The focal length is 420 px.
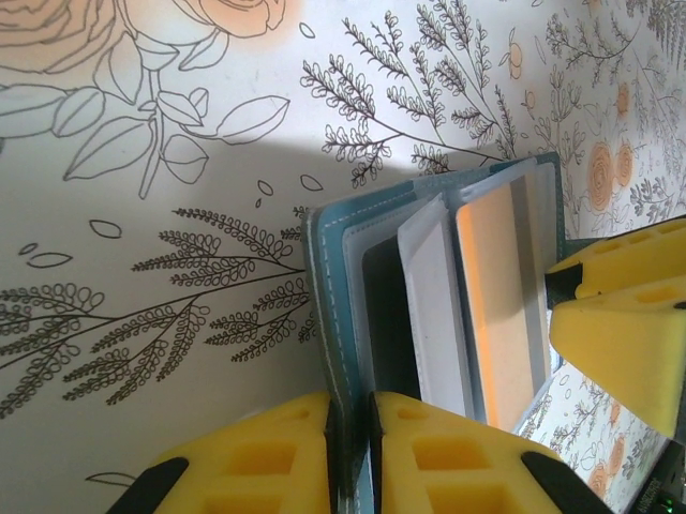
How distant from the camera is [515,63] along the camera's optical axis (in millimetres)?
165

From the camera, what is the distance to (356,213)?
0.09 m

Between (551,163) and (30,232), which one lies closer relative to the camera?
(30,232)

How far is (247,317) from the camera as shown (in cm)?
9.7

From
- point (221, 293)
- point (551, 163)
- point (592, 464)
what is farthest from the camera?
point (592, 464)

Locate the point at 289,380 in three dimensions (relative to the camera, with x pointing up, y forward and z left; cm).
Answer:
(-3.1, 10.6, 1.4)

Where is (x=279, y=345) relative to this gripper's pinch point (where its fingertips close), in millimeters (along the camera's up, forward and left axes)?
(13, 10, 19)

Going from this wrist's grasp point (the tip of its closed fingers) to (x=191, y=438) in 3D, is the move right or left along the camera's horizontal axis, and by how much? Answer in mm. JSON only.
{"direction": "left", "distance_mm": 36}

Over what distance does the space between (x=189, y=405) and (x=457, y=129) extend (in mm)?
118

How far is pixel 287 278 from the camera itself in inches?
4.07

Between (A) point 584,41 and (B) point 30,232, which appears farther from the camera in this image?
(A) point 584,41

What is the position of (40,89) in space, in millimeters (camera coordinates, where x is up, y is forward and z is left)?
(28, 69, 51)

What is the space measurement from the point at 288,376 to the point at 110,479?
42 millimetres

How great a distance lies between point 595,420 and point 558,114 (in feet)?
0.62

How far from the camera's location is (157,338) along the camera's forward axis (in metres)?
0.08

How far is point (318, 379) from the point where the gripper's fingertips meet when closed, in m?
0.02

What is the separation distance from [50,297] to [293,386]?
0.06m

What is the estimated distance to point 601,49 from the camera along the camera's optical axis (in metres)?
0.22

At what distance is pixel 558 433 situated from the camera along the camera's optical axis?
0.22 meters

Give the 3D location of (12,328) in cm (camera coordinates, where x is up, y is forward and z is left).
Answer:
(-1.2, 6.9, 5.6)

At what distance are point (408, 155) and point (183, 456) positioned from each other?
0.10 metres

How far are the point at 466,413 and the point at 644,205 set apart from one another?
0.26 meters

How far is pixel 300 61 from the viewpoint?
101mm

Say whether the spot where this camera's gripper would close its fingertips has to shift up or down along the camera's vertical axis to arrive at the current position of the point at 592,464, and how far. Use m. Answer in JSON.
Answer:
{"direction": "down", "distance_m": 0.096}

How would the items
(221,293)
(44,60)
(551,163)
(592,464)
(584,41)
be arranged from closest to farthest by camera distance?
1. (44,60)
2. (221,293)
3. (551,163)
4. (584,41)
5. (592,464)

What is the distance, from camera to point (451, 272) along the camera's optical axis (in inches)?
4.38

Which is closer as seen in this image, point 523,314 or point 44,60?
point 44,60
